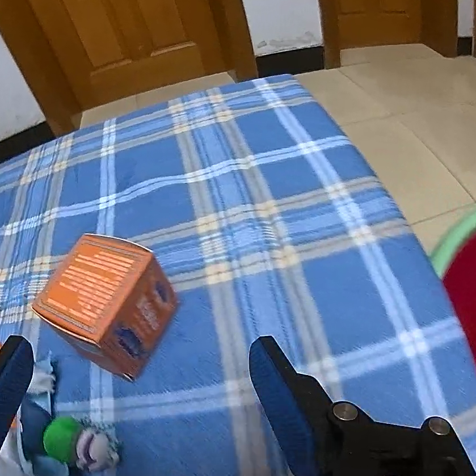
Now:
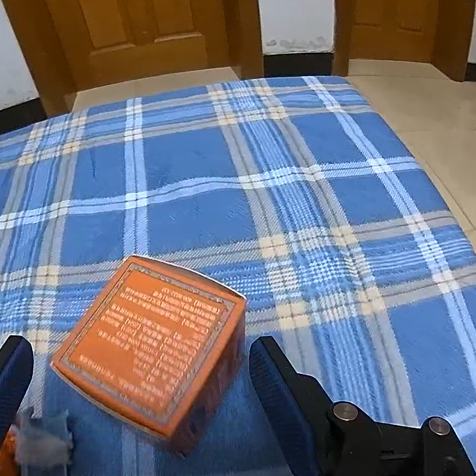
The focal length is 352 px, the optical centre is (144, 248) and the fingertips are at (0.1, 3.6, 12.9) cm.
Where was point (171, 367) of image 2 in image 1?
[101, 298]
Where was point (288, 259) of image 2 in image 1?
[217, 232]
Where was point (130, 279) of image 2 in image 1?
[81, 249]
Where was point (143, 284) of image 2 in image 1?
[89, 251]
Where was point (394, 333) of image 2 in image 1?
[307, 281]
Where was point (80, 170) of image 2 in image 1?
[67, 183]
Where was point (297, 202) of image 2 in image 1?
[228, 187]
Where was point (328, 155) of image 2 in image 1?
[263, 145]
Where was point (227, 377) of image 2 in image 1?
[156, 314]
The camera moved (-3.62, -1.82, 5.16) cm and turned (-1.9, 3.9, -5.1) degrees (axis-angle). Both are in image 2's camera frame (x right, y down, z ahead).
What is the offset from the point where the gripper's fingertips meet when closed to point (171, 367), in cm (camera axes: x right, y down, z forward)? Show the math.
Match in image 1: (101, 298)
Lens distortion: small
With the camera's turn undone = (101, 298) rotated by (1.9, -3.9, 5.1) degrees = (73, 282)
Shift in x = 73 - 171 = -98 px
Pixels from centre = 73 - 144 = -71 px
Depth = (focal length · move right - pixels from centre · move ahead) / shift = (352 · (-3.62) - (-71) · 5.16) / (-98) = (-1274.24 - (-366.36)) / (-98) = -907.88 / (-98) = 9.3 cm
Right of the camera ≈ 0.7 cm
Down from the camera ≈ 3.3 cm
From the fingertips = (right, down, depth) - fingertips = (0.7, 3.3, 9.3) - (0.1, 3.6, 12.9) = (0.6, -0.3, -3.6) cm
Between the fingers? maybe
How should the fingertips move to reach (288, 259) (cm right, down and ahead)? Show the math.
Match in image 1: (217, 232)
Lens distortion: too large to triangulate
Estimated depth ≈ 15.3 cm
Right of the camera ≈ 6.7 cm
Down from the camera ≈ 0.5 cm
From the fingertips = (right, down, depth) - fingertips = (6.7, 0.5, 15.3) - (0.1, 3.6, 12.9) = (6.6, -3.1, 2.4) cm
Between the fingers? no
